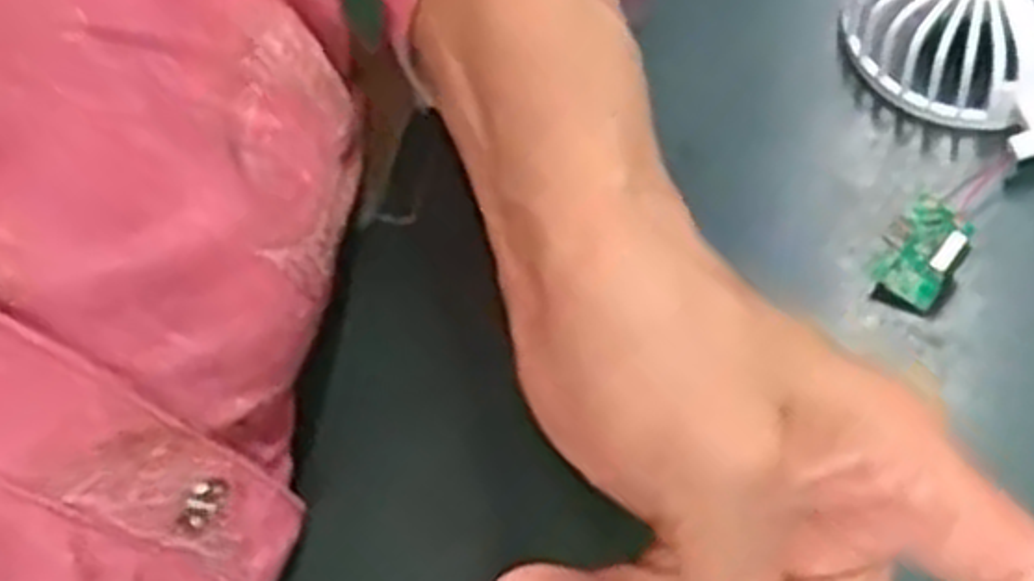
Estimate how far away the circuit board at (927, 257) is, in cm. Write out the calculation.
Opposite edges: (944, 204), (894, 306)
Real size ≈ 3.3 cm
Apparent size = √((944 - 894)² + (306 - 204)²) = 114 px
Focal length ≈ 1350 px
Distance from the camera = focal length × real size / apparent size = 1350 × 3.3 / 114 = 39.1 cm
